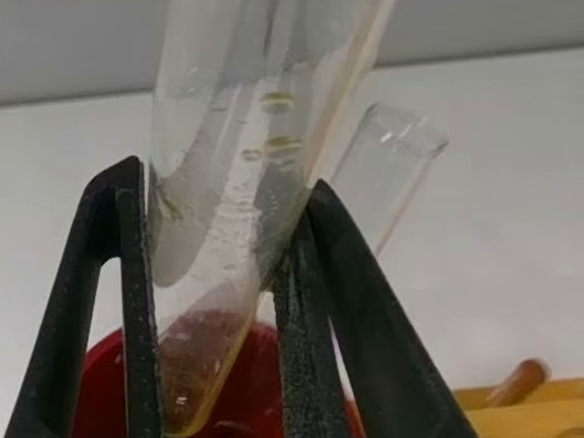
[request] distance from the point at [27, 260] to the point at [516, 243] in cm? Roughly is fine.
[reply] 19 cm
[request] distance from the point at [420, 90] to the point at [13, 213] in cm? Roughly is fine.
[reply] 19 cm
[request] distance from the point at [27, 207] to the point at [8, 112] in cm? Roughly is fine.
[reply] 5 cm
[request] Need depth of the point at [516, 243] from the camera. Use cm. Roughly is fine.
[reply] 35 cm
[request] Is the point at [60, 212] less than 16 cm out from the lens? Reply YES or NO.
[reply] NO
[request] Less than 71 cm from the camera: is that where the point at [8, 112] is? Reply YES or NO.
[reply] YES
